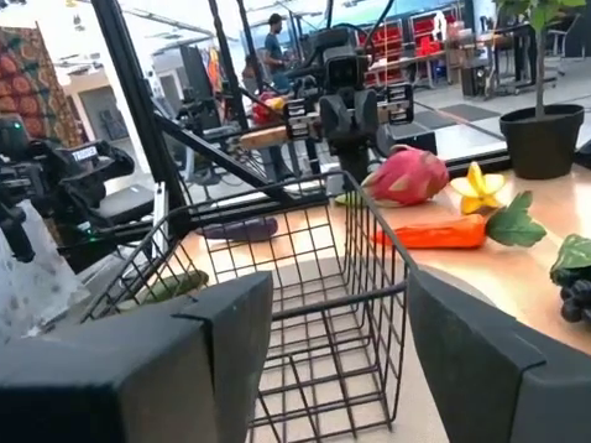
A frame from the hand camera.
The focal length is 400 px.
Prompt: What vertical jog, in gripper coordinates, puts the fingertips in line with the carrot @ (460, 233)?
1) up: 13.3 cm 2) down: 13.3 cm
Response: 2

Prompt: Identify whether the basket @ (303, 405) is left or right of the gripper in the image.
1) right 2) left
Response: 2

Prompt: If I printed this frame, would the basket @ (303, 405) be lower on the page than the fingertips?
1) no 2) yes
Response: 2

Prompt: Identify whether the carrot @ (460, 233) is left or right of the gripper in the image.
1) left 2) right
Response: 2

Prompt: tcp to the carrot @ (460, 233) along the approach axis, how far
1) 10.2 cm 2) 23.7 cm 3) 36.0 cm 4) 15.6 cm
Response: 3

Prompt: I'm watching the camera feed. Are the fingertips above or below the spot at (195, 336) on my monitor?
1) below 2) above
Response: 2

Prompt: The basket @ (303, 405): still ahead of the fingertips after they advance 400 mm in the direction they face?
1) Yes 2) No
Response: 2

